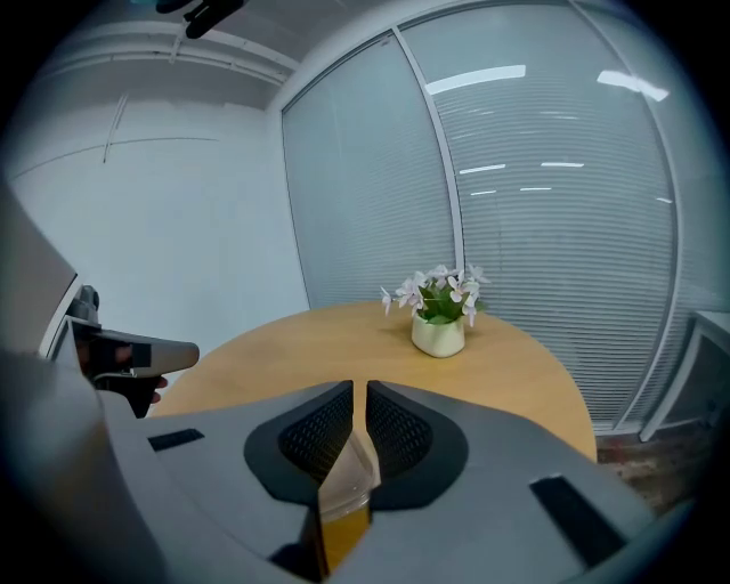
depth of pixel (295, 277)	122.2cm
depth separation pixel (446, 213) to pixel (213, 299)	22.8cm
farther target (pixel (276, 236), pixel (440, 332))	Pixel (276, 236)
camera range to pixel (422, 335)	36.3cm
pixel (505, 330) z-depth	37.6cm
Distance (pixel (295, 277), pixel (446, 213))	105.0cm
